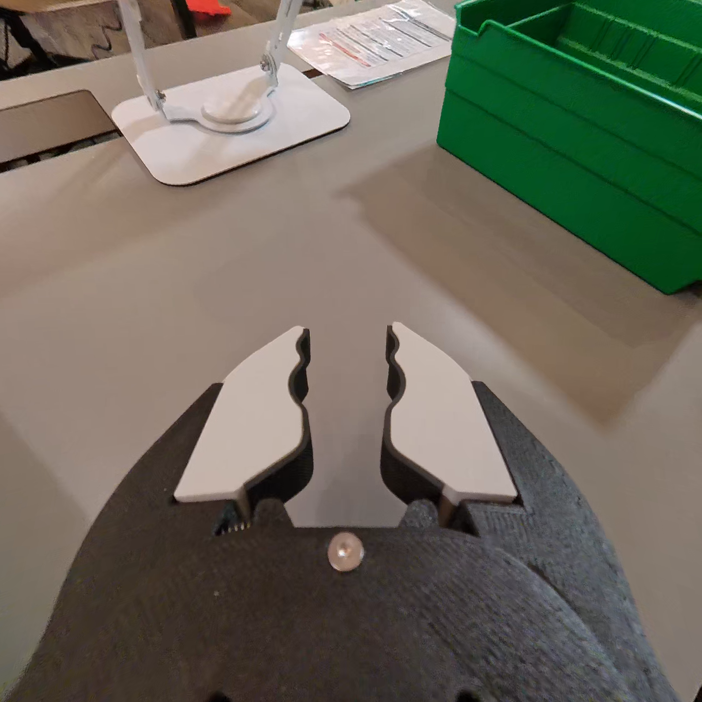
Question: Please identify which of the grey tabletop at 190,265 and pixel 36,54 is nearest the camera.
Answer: grey tabletop at 190,265

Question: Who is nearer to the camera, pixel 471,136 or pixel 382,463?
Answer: pixel 382,463

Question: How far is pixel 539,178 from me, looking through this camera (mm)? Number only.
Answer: 264

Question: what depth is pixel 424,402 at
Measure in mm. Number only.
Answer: 86

